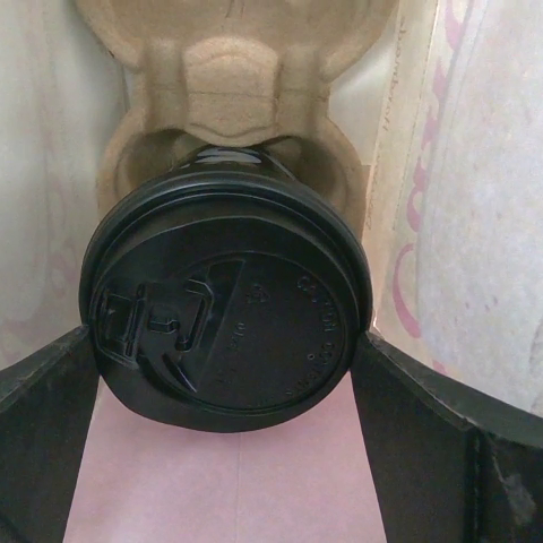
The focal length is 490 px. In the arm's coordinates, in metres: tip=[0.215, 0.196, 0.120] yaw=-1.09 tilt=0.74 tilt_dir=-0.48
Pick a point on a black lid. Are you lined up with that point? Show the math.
Black lid: pixel (224, 282)
Going straight down, the gripper lands at: (224, 336)
Error right in the picture ≈ -0.002 m
Error up in the picture ≈ 0.020 m
Picture right, in the arm's axes = (cos(yaw), sin(yaw)) = (cos(-1.09), sin(-1.09)) = (0.462, -0.887)
Picture up, in the arm's axes = (-sin(yaw), cos(yaw)) = (0.887, 0.462)
Move = error right · picture right + error up · picture up = -0.002 · (0.462, -0.887) + 0.020 · (0.887, 0.462) = (0.017, 0.011) m
Goal = tip + move = (0.215, 0.196) + (0.017, 0.011) = (0.232, 0.207) m
Length of the move = √(0.017² + 0.011²) = 0.02025 m
Lined up (within 0.02 m)? 0.02025 ≥ 0.02, so no
